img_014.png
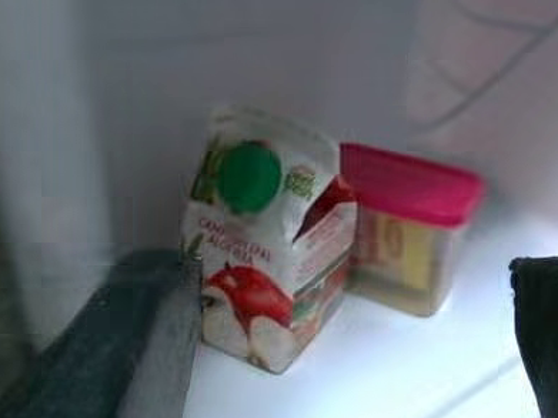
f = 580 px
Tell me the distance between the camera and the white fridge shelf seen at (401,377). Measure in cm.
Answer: 28.4cm.
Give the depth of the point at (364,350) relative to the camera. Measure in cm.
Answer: 29.6cm.
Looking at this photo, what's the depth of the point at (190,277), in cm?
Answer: 8.9cm.
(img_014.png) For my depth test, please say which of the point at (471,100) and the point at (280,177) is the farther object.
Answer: The point at (471,100).
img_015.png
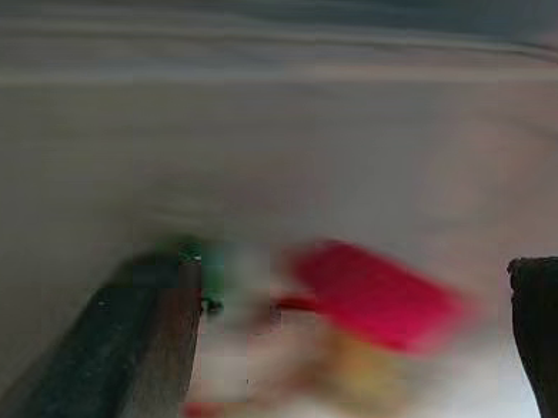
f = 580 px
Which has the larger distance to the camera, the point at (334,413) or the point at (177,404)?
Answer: The point at (334,413).
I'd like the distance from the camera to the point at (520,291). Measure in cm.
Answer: 9.0cm.
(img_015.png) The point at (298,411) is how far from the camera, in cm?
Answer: 28.6cm.
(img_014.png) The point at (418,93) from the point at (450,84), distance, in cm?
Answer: 2.5cm.
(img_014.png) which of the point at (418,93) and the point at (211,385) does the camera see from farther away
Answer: The point at (418,93).
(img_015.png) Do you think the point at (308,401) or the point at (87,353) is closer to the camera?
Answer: The point at (87,353).
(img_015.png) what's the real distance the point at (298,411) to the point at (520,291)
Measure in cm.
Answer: 21.6cm.
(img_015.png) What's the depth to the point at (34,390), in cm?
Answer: 6.3cm.
